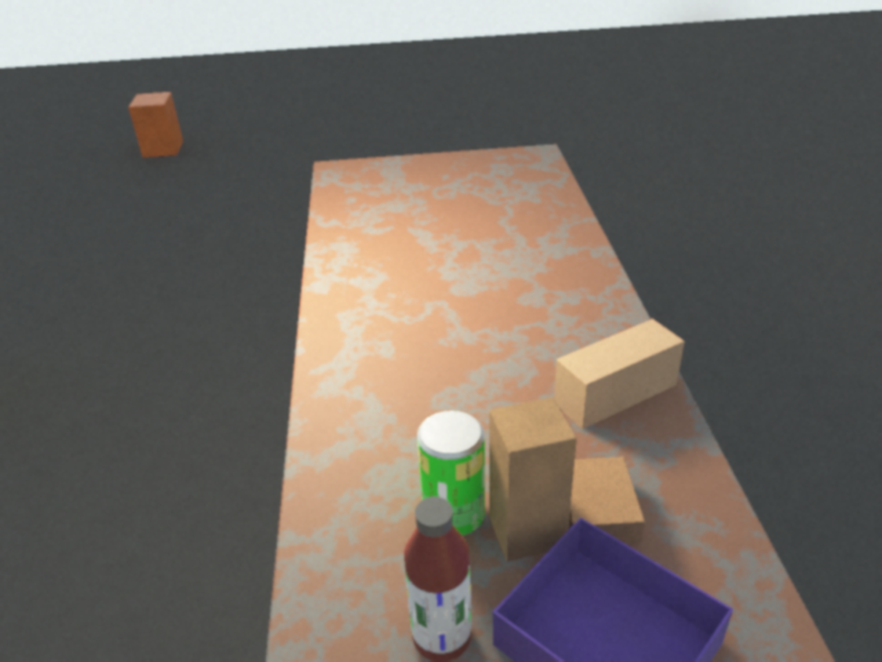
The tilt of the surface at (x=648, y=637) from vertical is 90 deg.
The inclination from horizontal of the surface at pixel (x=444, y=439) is 0 deg.
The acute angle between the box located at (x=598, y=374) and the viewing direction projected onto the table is 61 deg.
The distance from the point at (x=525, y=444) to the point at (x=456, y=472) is 8.6 centimeters.
